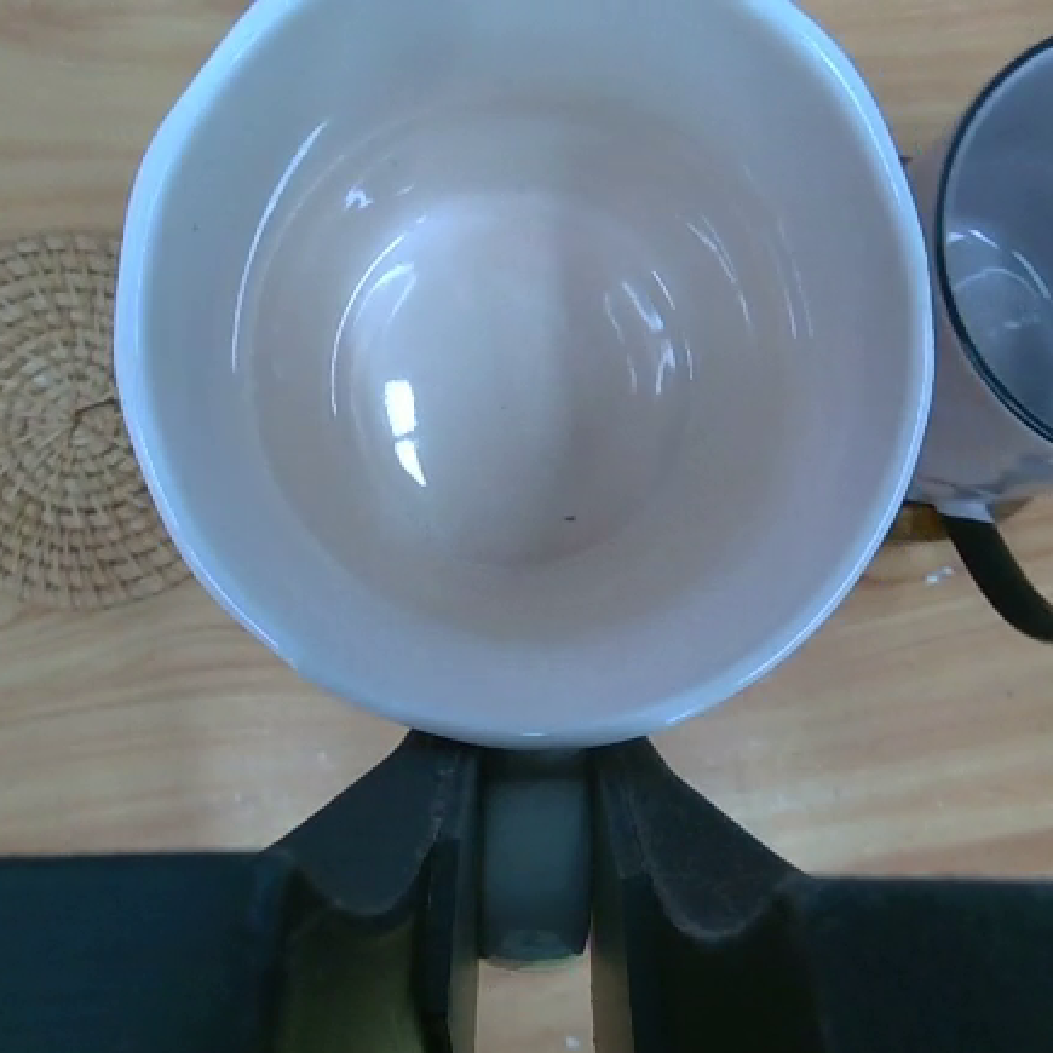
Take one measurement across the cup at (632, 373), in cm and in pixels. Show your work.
Physical span ≈ 8.7 cm
Endpoints: (117, 373), (930, 373)
Apparent span = 930 − 117 = 813 px
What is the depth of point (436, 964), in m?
0.065
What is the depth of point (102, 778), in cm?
24.9
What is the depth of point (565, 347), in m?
0.137
